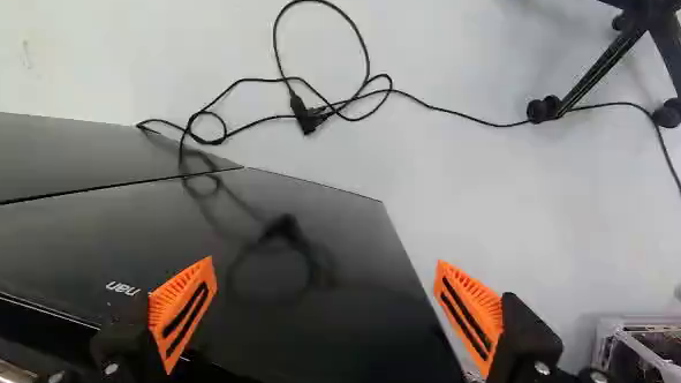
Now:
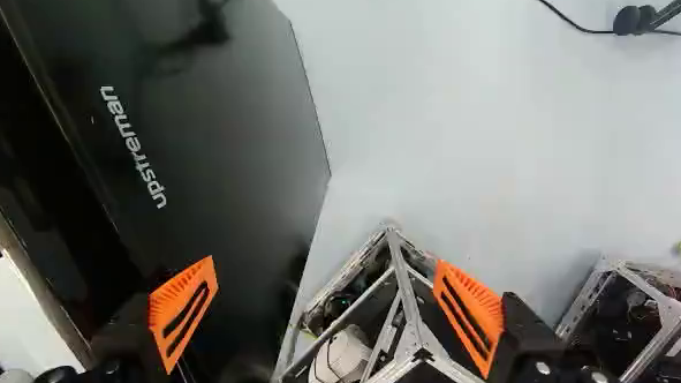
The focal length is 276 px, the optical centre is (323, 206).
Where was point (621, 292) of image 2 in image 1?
[630, 357]
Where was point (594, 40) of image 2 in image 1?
[512, 132]
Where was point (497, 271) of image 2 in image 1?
hidden
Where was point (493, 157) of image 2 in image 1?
[458, 243]
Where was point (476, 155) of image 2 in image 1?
[441, 244]
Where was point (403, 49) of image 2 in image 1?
[350, 171]
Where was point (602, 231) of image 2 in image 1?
[592, 292]
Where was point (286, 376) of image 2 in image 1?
out of view
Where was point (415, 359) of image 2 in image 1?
out of view
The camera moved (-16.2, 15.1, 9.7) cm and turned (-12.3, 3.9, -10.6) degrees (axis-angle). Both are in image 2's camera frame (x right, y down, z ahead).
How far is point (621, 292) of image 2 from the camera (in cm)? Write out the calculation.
In image 1: (630, 357)
Lens distortion: too large to triangulate
Depth by eye ≈ 83.0 cm
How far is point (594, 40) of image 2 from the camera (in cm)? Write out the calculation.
In image 1: (512, 132)
Lens distortion: too large to triangulate
Depth by eye ≈ 72.1 cm
